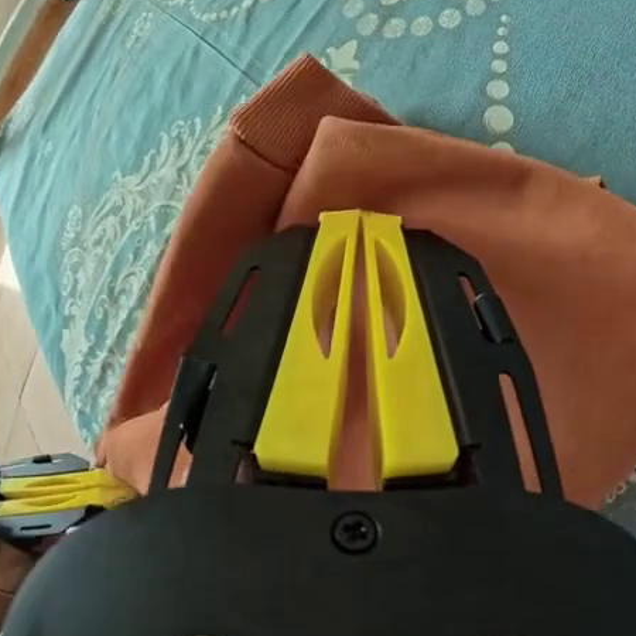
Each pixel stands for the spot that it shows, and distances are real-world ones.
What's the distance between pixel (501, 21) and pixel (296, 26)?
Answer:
About 22.5 centimetres, straight-line.
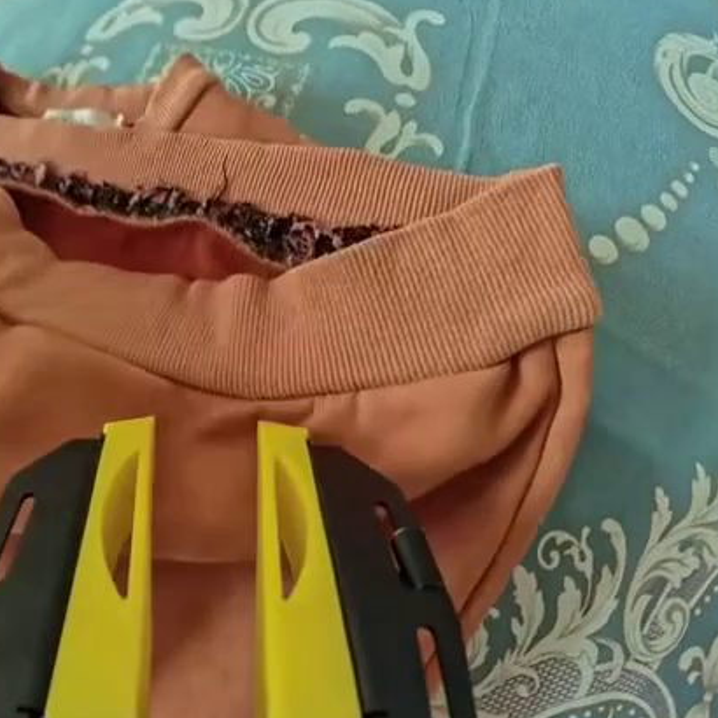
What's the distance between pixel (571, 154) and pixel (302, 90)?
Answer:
About 19.6 centimetres, straight-line.
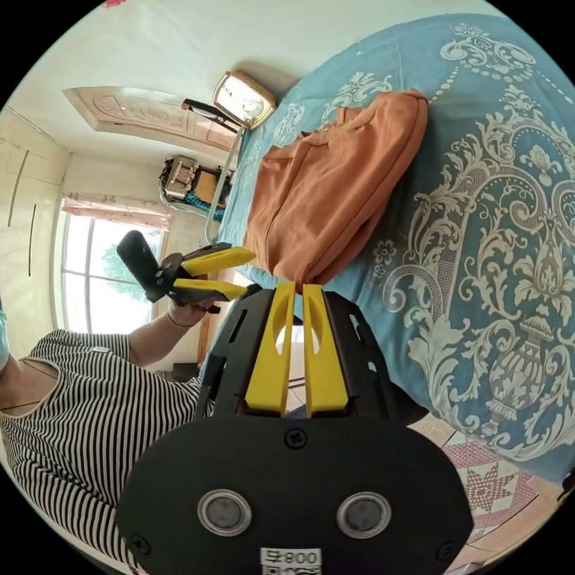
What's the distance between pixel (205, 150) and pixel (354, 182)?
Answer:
About 306.5 centimetres, straight-line.
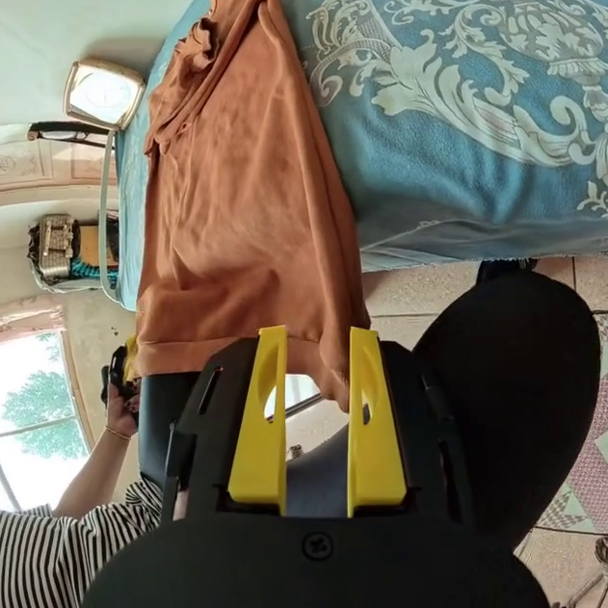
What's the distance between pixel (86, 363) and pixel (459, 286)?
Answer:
About 447.5 centimetres, straight-line.
